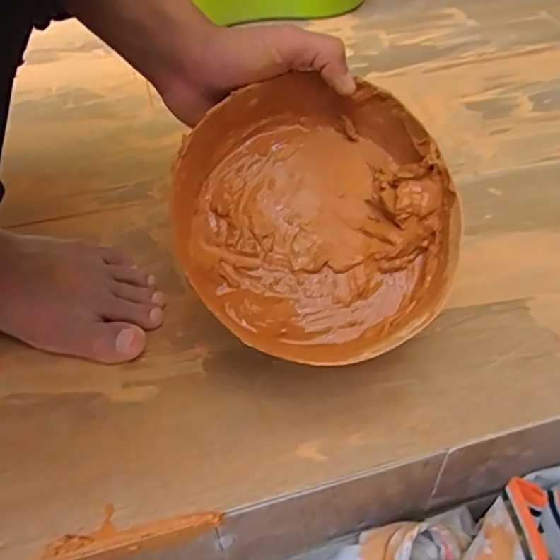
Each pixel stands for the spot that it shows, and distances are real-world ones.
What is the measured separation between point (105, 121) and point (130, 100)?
0.165 feet

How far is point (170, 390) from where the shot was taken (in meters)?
0.365

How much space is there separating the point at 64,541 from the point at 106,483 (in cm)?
3.7

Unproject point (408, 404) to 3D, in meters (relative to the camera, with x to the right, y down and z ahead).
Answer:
(0.085, 0.082, 0.356)

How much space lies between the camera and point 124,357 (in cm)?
37.4

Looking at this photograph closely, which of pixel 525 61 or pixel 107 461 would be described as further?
pixel 525 61

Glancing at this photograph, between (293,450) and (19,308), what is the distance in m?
0.211

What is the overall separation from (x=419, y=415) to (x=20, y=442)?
0.846 ft

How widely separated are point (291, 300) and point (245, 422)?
0.278 ft

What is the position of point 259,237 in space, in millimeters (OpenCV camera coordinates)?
(-14, -29, 367)

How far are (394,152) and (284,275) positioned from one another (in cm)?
11.6

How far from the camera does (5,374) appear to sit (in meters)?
0.380

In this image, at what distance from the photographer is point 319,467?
1.068ft

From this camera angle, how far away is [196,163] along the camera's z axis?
0.352 m

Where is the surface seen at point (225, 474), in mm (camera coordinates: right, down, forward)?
(-33, 118, 324)

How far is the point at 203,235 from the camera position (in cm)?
36.5

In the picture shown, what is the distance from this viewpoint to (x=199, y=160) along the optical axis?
13.94 inches

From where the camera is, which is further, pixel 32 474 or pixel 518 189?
pixel 518 189

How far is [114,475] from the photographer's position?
0.326 m

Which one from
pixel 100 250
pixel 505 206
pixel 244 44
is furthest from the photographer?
pixel 505 206

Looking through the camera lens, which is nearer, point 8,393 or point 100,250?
point 8,393

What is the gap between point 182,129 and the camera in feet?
2.009

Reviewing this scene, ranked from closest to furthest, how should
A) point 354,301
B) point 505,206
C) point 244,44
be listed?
point 244,44 → point 354,301 → point 505,206
